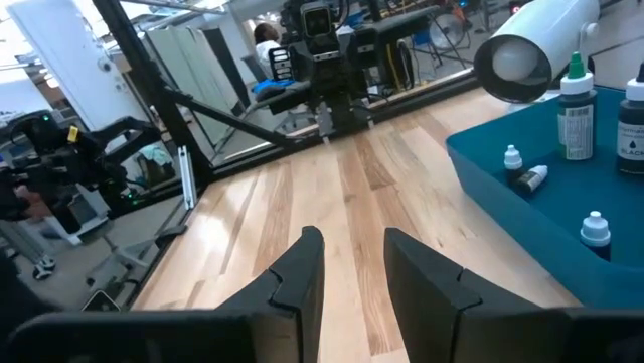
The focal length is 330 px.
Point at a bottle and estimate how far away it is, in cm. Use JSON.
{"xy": [578, 99], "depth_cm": 35.7}
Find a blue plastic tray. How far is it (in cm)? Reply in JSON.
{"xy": [587, 187], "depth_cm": 34.4}
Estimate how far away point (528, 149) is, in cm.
41.7
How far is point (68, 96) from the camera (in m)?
3.257
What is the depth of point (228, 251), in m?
0.485
